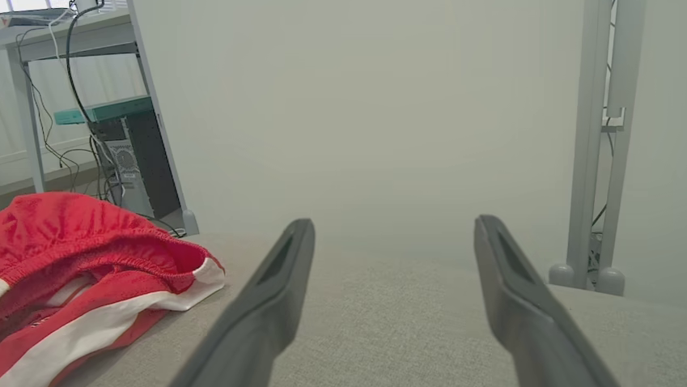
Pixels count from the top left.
How far is pixel (463, 350) from me, looking through this camera? I need it in cm. A rough figure will do.
31
Give me the range from the camera to pixel (439, 340). I need it in cm. A rough figure will do.
33
How far does pixel (450, 349) lie from the point of view of this shot? I need it in cm. A rough figure will do.
32
Checking: how far is pixel (215, 0) from pixel (401, 275)? I need it in cm. A rough figure will do.
67
Next, the distance between pixel (341, 34) and pixel (463, 350). I need it in cm. A rough figure will do.
56
I want to know how far pixel (328, 57) is from the camera. I need it in cm. A rough figure will do.
72
In this image, is pixel (215, 0) over 200 centimetres away from the camera? Reply YES or NO.
NO.
